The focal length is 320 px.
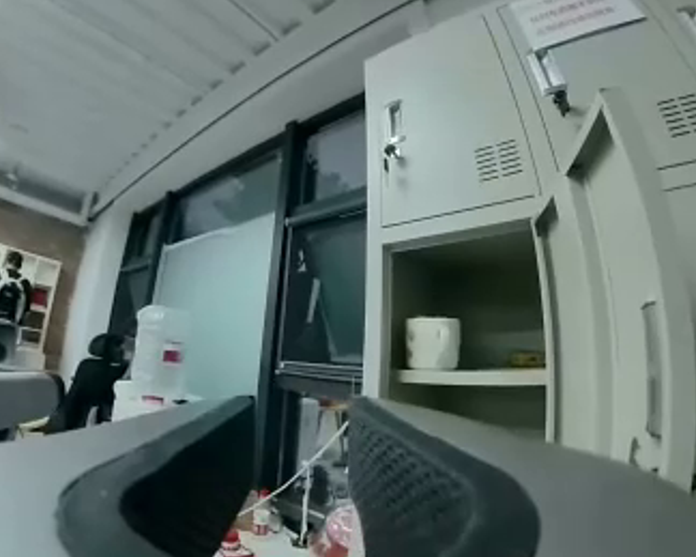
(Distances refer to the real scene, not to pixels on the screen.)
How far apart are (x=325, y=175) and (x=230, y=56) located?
103.1 centimetres

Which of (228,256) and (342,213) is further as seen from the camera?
(228,256)

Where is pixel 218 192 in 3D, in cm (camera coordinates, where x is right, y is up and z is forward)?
(-107.6, 71.0, 248.1)

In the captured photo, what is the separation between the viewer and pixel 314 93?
1.730 metres

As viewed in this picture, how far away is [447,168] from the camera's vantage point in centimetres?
52.9

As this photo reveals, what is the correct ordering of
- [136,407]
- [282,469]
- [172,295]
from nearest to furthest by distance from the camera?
[136,407]
[282,469]
[172,295]

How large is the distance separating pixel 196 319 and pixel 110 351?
2.140 feet

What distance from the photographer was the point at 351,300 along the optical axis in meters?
1.640

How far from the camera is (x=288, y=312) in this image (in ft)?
5.556

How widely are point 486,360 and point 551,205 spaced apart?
1.729ft

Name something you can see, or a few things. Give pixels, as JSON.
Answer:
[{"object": "open locker", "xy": [462, 315]}]

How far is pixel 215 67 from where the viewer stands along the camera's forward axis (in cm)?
179.7

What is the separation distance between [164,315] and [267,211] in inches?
36.85

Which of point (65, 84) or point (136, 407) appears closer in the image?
point (136, 407)

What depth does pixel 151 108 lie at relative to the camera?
210.7cm

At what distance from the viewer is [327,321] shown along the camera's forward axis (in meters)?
1.699

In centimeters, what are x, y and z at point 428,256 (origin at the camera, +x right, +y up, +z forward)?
(18.1, 4.6, 72.7)

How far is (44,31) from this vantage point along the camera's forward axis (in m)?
1.179
